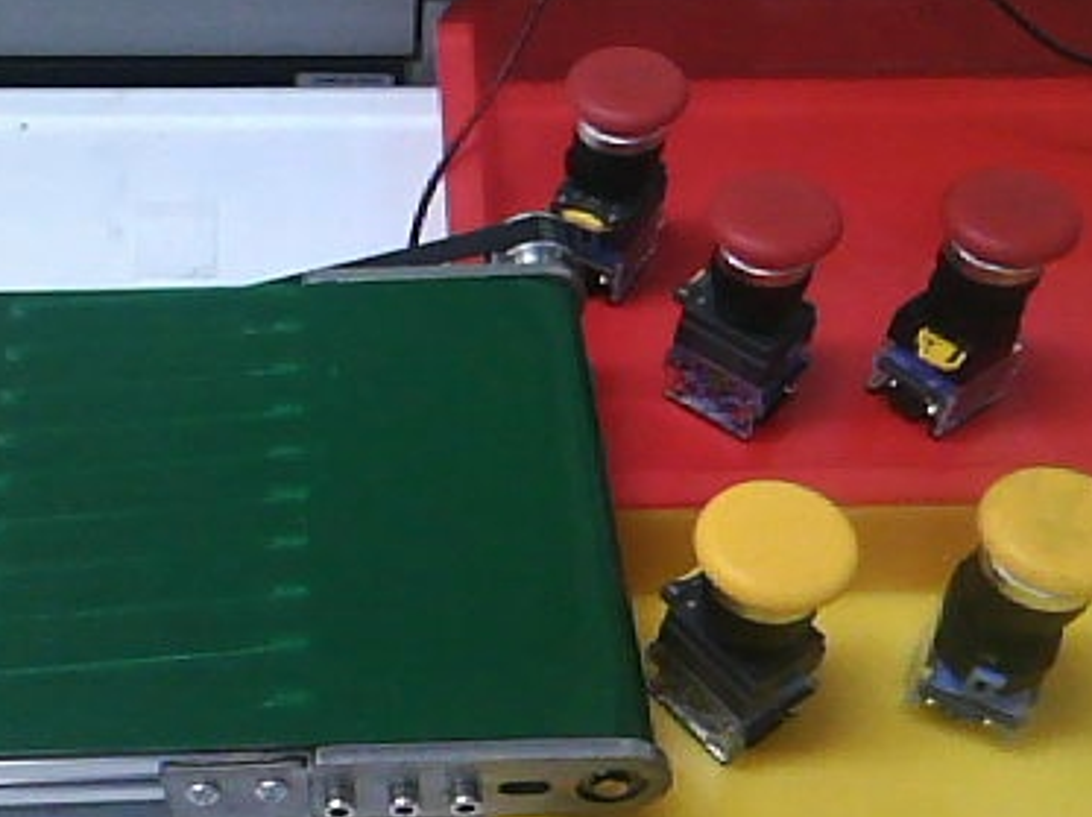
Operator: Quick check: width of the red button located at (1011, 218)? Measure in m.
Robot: Around 0.037 meters, I'd say.
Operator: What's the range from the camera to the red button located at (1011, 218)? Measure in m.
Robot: 0.405 meters, roughly.
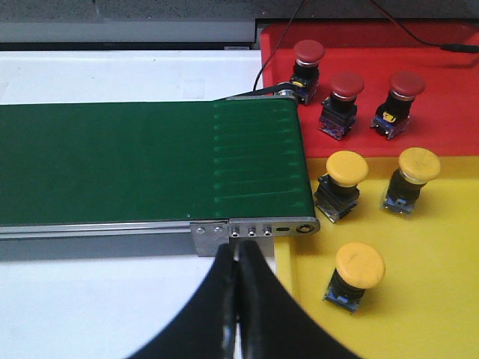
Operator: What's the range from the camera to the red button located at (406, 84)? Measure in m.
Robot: 0.404 meters, roughly.
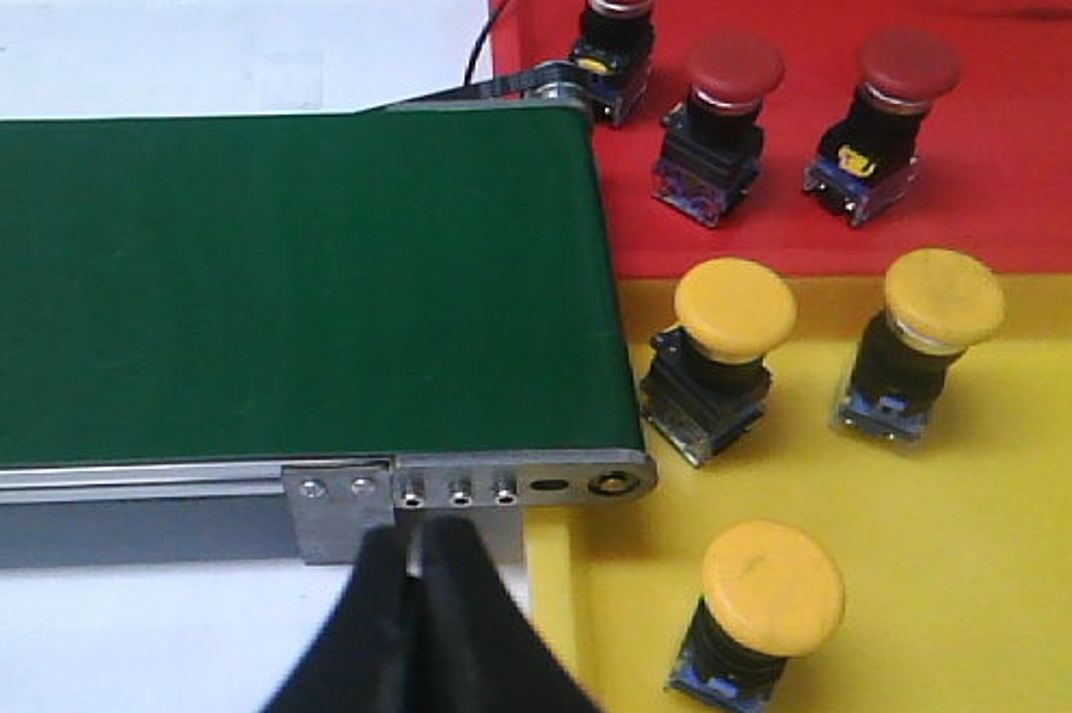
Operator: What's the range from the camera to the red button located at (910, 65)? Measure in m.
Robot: 0.404 meters, roughly.
